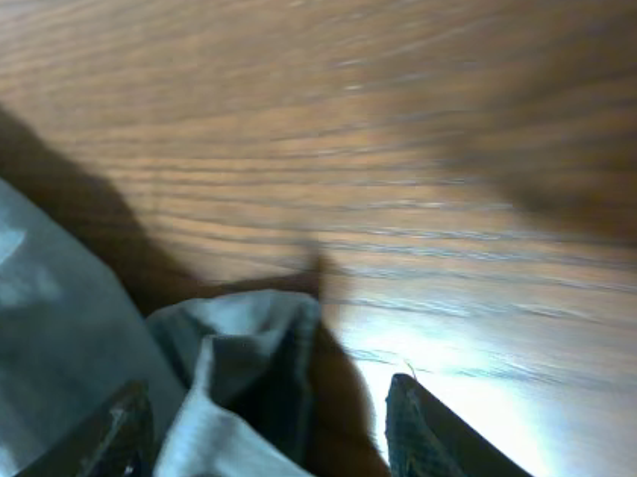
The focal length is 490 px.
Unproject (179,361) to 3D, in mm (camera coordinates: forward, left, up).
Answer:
(183, 53, -47)

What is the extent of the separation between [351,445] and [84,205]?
16.0 centimetres

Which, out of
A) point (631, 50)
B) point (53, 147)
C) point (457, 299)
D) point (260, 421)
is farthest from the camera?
point (53, 147)

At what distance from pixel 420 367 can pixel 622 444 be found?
52 millimetres

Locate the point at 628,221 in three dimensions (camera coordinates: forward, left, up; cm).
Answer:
(12.6, -7.4, 0.4)

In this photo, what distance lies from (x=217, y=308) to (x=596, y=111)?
0.128 m

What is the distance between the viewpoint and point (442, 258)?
0.147 metres

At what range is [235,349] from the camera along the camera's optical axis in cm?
15.5

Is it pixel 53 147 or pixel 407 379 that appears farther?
pixel 53 147

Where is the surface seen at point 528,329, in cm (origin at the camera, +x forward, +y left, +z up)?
(13.8, -5.6, -2.4)

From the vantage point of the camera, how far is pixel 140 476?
0.083 meters

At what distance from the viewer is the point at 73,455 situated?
0.201 feet

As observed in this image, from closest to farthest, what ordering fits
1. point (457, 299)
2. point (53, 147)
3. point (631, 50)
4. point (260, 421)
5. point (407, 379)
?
point (407, 379), point (631, 50), point (457, 299), point (260, 421), point (53, 147)

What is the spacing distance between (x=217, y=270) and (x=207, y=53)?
82 mm

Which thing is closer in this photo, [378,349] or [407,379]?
[407,379]

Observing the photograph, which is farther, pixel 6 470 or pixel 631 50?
pixel 6 470

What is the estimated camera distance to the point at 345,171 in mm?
159

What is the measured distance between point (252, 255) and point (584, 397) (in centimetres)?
10.9

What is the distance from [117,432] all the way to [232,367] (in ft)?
0.287

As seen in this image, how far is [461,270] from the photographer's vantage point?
145 mm

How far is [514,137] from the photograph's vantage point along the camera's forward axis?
0.444 ft

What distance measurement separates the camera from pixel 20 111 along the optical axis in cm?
24.3

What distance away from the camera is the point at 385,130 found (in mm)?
151
